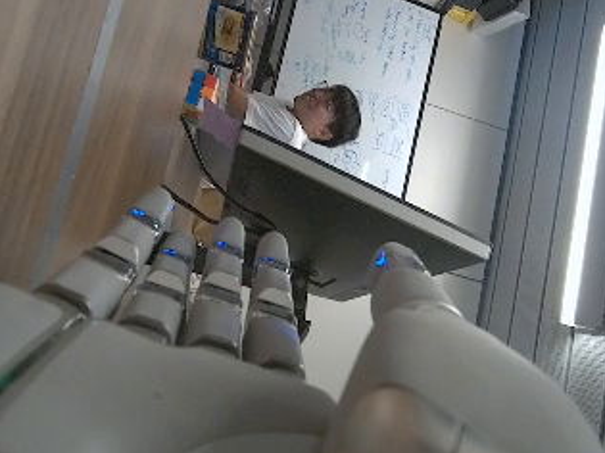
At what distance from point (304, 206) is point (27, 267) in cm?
41.3

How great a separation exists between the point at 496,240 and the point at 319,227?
6.722ft

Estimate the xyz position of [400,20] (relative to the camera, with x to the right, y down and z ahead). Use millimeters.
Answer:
(500, -977, 2236)

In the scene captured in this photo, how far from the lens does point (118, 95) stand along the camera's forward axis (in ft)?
0.983

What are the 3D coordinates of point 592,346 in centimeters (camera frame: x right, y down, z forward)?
(112.3, 43.3, 165.2)

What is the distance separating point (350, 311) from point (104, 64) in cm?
217.0

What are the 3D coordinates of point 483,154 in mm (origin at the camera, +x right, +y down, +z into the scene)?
(1047, -384, 2511)

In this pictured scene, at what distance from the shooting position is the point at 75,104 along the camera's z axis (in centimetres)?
23.6

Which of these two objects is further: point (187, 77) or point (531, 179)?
point (531, 179)

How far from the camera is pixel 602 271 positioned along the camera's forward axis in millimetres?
1665

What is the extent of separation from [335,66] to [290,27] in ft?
0.917

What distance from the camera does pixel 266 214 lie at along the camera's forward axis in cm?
65.9

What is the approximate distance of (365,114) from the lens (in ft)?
7.141

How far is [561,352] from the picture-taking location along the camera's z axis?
178.6cm

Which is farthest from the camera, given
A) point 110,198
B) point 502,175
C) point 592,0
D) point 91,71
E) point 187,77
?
point 502,175

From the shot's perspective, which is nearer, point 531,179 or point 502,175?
point 531,179

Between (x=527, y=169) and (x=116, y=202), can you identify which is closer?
(x=116, y=202)

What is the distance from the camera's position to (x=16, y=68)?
176 mm

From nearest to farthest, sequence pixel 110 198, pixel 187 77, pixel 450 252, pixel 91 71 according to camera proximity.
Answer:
pixel 91 71, pixel 110 198, pixel 187 77, pixel 450 252

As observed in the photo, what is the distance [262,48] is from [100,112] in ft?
6.323

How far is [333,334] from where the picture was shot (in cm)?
230.8

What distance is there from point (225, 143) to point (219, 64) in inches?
9.07

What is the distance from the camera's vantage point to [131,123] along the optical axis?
0.342 m
